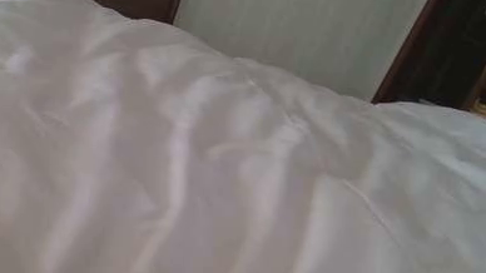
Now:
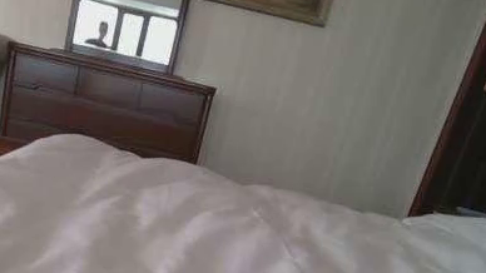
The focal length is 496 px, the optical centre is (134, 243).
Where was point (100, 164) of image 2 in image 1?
[92, 20]
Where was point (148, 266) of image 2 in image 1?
[168, 119]
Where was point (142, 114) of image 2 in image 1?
out of view
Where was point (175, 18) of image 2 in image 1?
out of view
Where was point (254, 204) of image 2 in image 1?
[247, 75]
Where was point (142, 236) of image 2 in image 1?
[153, 92]
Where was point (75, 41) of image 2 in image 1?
out of view
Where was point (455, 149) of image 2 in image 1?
[425, 41]
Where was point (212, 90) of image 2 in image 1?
out of view
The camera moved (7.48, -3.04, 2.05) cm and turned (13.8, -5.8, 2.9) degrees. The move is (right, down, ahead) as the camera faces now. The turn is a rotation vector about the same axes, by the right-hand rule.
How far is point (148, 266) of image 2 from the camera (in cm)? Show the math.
In image 1: (168, 119)
Lens distortion: small
Without the rotation = (168, 119) rotated by (-13.8, 5.8, -2.9) degrees = (214, 238)
Disparity in x = 214 − 148 = 66 px
Pixels from centre = 214 − 134 = 80 px
Depth = (focal length × move right − pixels from centre × move ahead) ÷ disparity = (496 × 7.48 − 80 × 2.05) ÷ 66 = (3710.08 − 164) ÷ 66 = 3546.08 ÷ 66 = 53.7 cm
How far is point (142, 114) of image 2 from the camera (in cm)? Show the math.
In image 1: out of view, so can't triangulate
Depth by eye ≈ 276.7 cm
